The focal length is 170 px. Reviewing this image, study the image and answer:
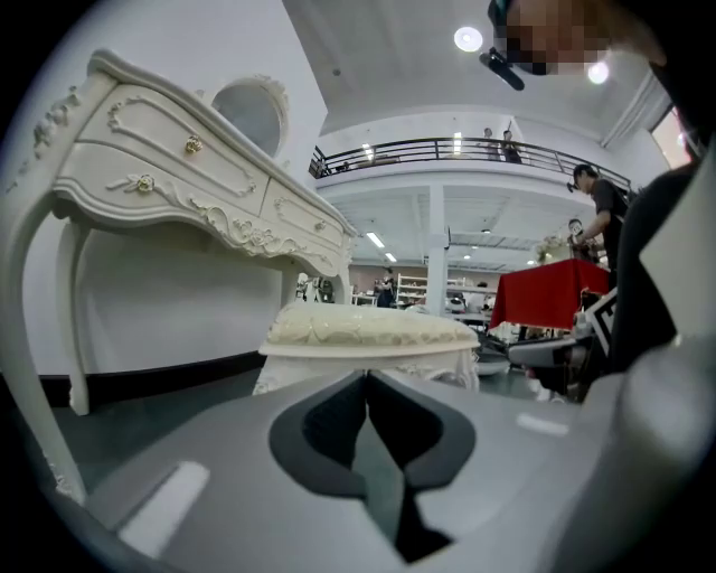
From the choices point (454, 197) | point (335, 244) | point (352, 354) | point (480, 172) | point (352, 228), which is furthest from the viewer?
point (454, 197)

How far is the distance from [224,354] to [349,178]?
3.288 m

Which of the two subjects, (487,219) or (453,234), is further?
(487,219)

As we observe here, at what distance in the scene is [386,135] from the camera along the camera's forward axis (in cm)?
368.6

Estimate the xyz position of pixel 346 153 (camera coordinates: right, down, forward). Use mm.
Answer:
(-348, -2980, 3200)

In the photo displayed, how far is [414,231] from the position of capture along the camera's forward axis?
4383 mm

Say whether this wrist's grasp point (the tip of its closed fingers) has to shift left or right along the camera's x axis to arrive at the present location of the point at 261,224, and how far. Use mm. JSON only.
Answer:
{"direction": "left", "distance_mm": 242}

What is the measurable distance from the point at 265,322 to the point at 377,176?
2.954 metres

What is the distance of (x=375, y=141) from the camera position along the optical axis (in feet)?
12.715

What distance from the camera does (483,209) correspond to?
2934mm

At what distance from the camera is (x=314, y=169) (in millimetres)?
3151

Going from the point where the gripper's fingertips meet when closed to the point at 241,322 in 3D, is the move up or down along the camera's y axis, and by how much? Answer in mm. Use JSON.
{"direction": "down", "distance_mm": 119}

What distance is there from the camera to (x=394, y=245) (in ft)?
17.563

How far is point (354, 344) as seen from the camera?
0.623 feet

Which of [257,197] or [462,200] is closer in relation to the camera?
[257,197]

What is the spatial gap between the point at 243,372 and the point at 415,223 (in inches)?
168.94

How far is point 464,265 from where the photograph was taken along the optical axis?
15.938ft

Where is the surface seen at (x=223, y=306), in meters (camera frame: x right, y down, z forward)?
(-0.589, 0.084, 0.595)

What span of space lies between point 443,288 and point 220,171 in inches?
98.31

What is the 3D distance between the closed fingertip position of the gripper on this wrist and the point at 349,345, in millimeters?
83

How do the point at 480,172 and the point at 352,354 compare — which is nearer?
the point at 352,354

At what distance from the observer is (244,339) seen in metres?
0.703

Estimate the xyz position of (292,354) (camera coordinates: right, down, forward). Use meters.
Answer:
(-0.072, 0.071, 0.162)

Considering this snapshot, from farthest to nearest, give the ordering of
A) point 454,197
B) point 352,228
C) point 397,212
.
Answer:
1. point 397,212
2. point 454,197
3. point 352,228

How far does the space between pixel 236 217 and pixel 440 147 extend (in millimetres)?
3788

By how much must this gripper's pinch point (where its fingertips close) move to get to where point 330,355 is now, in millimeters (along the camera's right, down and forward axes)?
(-42, 22, 65)

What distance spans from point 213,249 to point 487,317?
9.029 ft
